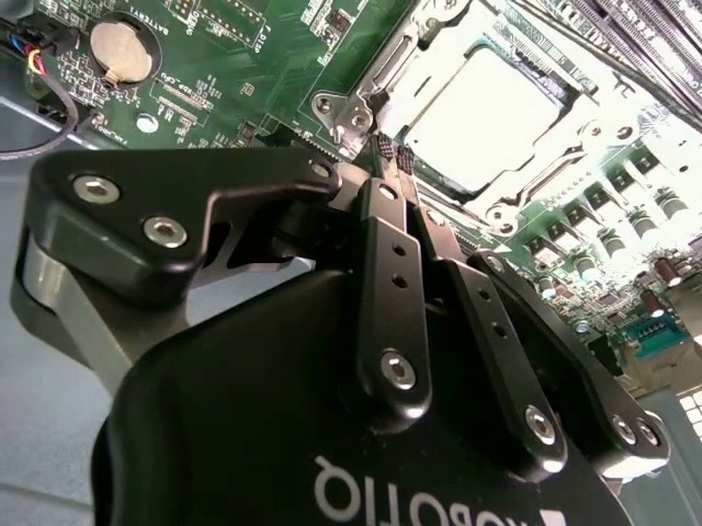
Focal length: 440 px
I need to know: is the point at (x=335, y=205) nearer the camera than the bright polished metal cpu cover at (x=409, y=68) is? Write 1 for yes and 0 for no. 1
Could you work out the distance between the bright polished metal cpu cover at (x=409, y=68) and the point at (x=405, y=203)? Roughly is fine. 5 centimetres.
Can you estimate how far the point at (x=241, y=393) is from the matt green circuit board at (x=252, y=66)? Roughly is fine. 12 centimetres.
How far apart are the point at (x=335, y=205) and the point at (x=596, y=401) in real space, point to point? Roughly is fine. 8 centimetres.
Checking: how far is the matt green circuit board at (x=252, y=66) from my camera right now? Roughly is fine. 15 centimetres.
depth from camera for the point at (x=596, y=401)
Roughly is fine. 9 centimetres.
What's the z-distance of the point at (x=153, y=295) from the camera? Roughly is fine. 7 centimetres.
